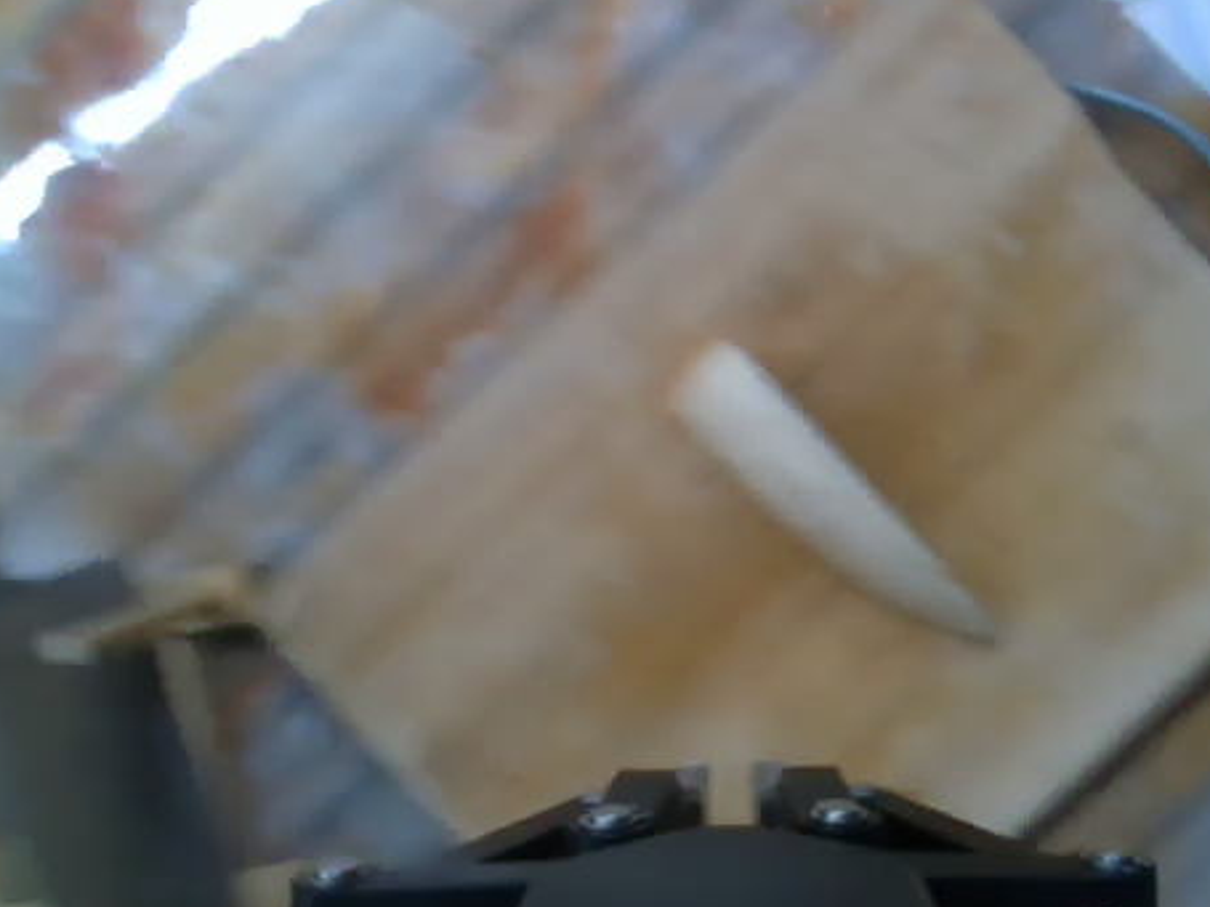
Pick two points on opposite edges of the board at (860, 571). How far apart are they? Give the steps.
Physical size ≈ 24.9 cm
Opposite edges: (591, 284), (1062, 787)
Size in the image = sqrt((1062 - 591)^2 + (787 - 284)^2) = 689 px
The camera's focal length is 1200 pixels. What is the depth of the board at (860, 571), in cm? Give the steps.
Distance = focal length * physical size / size in the image = 1200 * 24.9 / 689 = 43.4 cm
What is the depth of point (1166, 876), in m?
0.443
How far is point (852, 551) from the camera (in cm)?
40.6
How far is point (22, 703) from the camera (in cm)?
36.0
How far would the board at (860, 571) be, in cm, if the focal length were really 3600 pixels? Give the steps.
Distance = focal length * physical size / size in the image = 3600 * 24.9 / 689 = 130.1 cm
